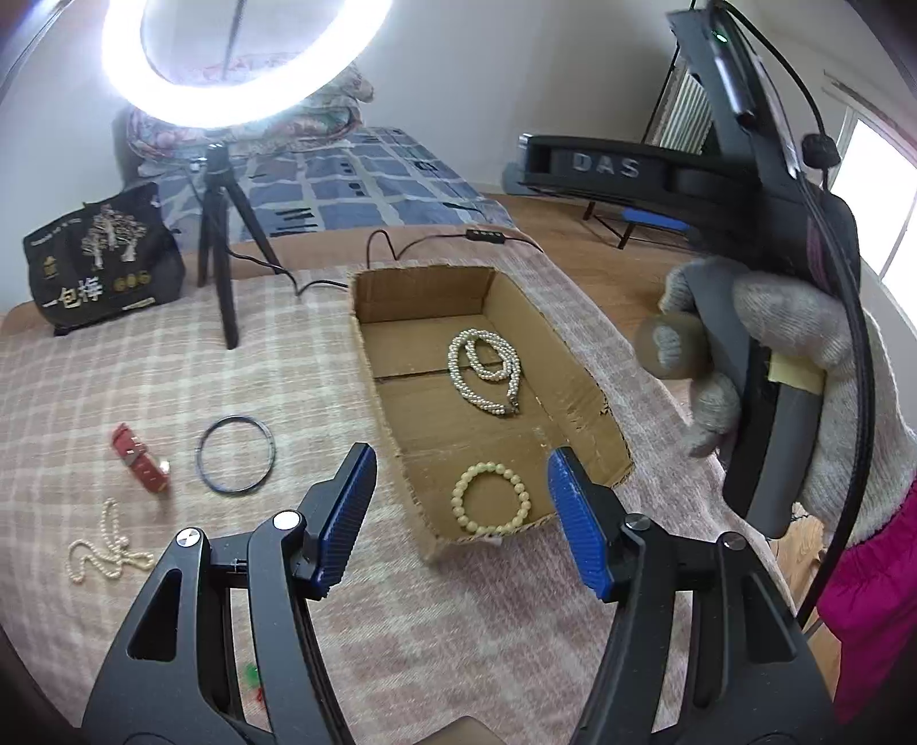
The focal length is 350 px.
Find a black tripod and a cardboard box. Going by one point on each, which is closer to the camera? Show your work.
Black tripod: at (218, 177), depth ≈ 24.2 cm
Cardboard box: at (408, 311), depth ≈ 37.1 cm
Compare the depths: 24.2 < 37.1
Answer: black tripod
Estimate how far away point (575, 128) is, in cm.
158.3
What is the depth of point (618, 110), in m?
1.547
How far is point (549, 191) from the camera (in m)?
0.111
